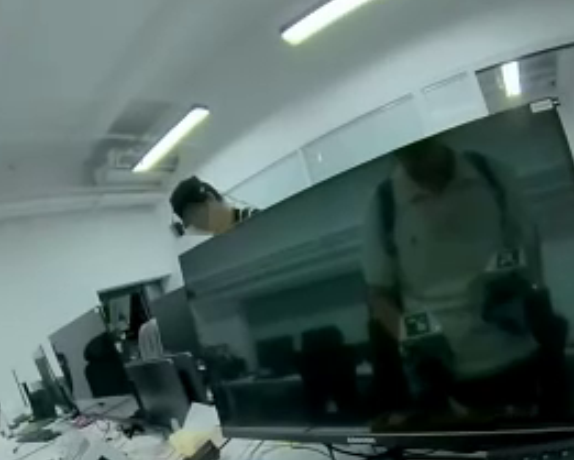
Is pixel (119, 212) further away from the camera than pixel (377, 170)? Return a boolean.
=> true
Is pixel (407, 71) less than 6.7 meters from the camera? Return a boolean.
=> true
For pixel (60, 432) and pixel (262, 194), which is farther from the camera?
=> Pixel (262, 194) is further away.
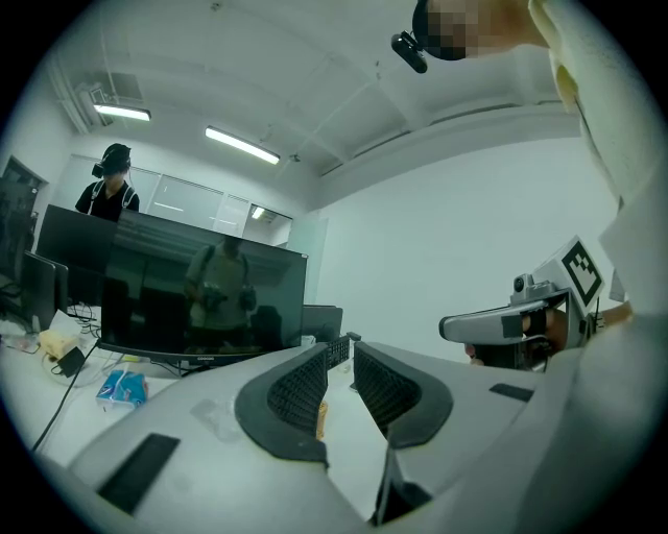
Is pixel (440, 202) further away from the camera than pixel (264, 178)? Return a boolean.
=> false
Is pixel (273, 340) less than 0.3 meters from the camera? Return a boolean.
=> false
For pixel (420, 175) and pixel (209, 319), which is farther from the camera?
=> Pixel (420, 175) is further away.
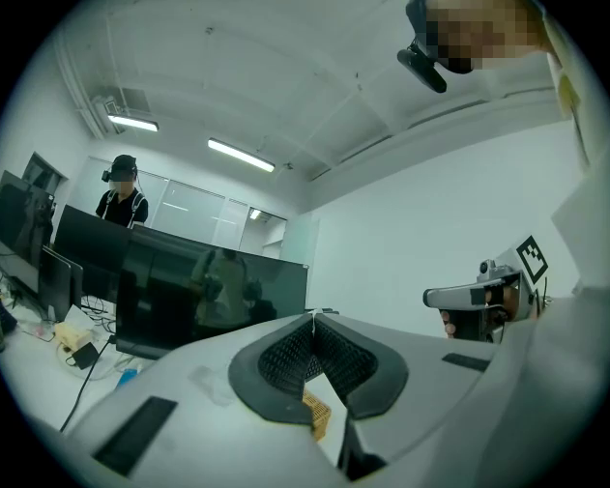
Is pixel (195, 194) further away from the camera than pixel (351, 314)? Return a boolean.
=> true
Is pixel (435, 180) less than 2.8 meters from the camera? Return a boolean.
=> true
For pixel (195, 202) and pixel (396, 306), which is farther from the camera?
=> Pixel (195, 202) is further away.
